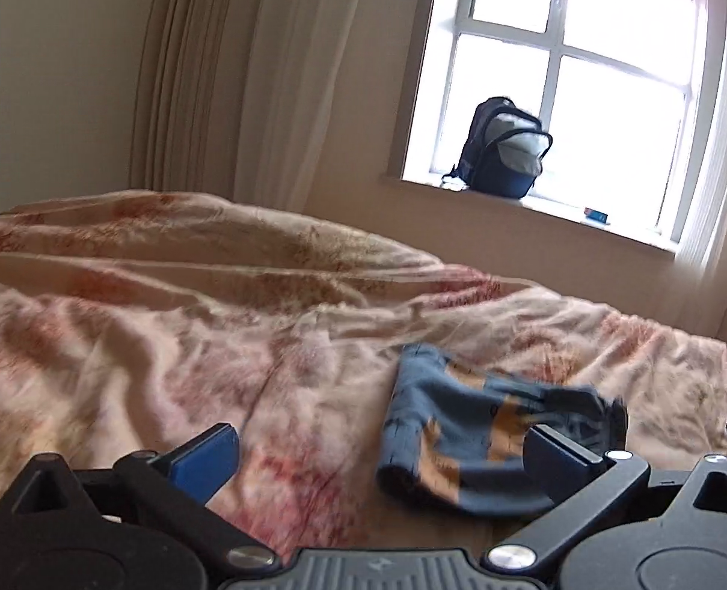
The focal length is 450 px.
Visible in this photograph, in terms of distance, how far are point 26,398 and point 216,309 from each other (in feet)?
0.774

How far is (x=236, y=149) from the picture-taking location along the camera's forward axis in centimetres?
184.0

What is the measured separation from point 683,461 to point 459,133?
2.065 metres

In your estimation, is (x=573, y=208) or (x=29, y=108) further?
(x=573, y=208)

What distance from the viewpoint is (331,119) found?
181.8 centimetres

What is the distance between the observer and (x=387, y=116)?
1.792 meters

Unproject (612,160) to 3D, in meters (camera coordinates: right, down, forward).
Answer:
(1.325, -0.741, 2.083)

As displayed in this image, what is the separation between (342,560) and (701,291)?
2.057 metres

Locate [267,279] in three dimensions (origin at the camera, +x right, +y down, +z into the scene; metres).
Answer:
(-0.117, -0.020, 0.544)

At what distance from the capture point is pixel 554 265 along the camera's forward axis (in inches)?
71.99

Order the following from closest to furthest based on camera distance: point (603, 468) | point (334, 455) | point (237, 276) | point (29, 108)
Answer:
point (603, 468), point (334, 455), point (237, 276), point (29, 108)

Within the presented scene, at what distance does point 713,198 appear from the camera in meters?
1.435

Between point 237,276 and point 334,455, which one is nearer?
point 334,455

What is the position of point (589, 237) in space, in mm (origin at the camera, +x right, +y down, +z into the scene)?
(973, -261, 1769)

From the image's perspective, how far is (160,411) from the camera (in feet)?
1.038

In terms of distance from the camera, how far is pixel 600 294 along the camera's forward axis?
1812mm

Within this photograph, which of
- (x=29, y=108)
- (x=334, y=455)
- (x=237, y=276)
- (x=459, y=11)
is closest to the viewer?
(x=334, y=455)

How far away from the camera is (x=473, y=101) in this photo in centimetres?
220.9

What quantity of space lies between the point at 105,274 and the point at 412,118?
1.577 meters

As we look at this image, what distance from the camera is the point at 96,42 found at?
58.29 inches

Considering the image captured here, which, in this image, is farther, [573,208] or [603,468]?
[573,208]

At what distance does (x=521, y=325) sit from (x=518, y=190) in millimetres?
1509

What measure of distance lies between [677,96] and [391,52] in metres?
1.643
